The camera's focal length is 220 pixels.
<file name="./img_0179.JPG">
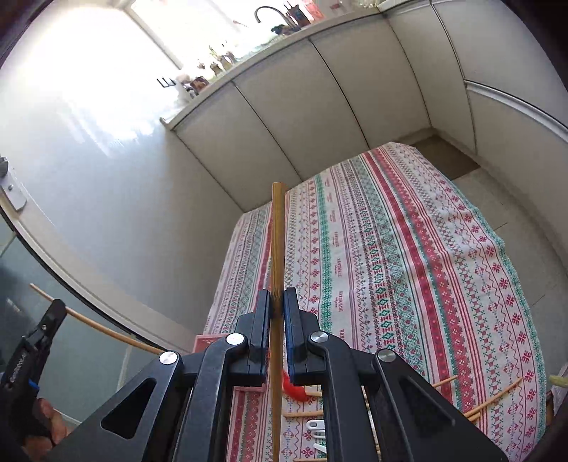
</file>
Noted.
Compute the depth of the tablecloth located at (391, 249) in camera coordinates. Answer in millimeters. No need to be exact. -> 345 millimetres.
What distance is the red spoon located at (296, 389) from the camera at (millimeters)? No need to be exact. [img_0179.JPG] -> 258 millimetres.
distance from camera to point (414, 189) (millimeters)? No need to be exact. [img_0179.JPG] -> 386 millimetres.
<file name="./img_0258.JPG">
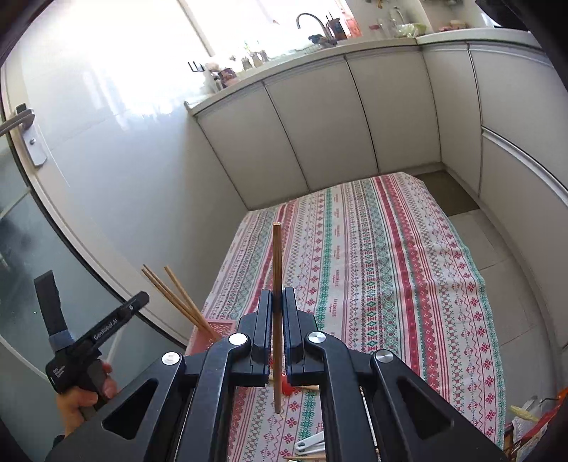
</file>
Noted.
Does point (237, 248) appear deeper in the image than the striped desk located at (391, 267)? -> Yes.
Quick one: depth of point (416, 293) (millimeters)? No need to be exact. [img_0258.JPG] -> 318 millimetres.
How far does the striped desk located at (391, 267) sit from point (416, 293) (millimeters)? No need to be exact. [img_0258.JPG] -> 83 millimetres.
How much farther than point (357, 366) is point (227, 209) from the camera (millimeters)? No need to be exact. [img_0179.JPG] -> 1111 millimetres.
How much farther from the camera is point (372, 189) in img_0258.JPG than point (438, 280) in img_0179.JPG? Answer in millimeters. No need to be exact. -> 334 millimetres.
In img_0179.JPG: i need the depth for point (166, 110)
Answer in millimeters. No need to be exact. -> 949 millimetres.
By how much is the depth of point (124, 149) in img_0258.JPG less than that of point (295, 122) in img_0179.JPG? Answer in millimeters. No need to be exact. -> 358 millimetres.
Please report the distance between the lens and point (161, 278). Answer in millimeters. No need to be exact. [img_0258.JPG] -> 663 millimetres.
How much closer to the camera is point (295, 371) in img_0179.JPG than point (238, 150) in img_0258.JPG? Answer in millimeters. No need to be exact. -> 1029 millimetres.
